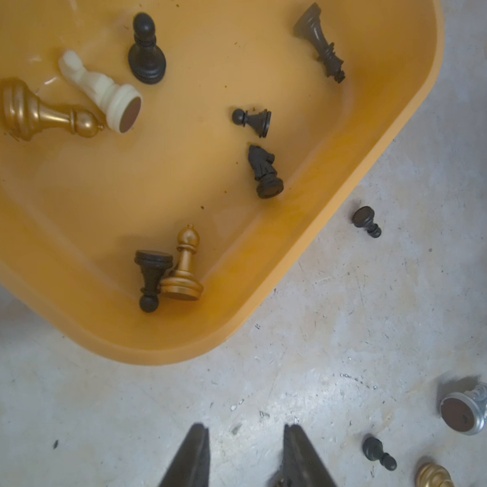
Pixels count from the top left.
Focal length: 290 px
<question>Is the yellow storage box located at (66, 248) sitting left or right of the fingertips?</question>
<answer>left</answer>
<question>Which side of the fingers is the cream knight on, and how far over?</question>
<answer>left: 0.069 m</answer>
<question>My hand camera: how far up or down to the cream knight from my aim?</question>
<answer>up: 0.098 m</answer>
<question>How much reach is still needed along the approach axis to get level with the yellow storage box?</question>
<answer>approx. 0.083 m</answer>
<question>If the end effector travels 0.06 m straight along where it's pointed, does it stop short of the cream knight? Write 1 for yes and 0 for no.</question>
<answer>1</answer>
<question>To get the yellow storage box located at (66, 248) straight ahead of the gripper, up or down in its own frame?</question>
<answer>up</answer>
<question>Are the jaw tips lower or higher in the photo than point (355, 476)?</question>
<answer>higher</answer>
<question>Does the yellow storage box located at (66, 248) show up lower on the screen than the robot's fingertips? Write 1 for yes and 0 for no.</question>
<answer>0</answer>
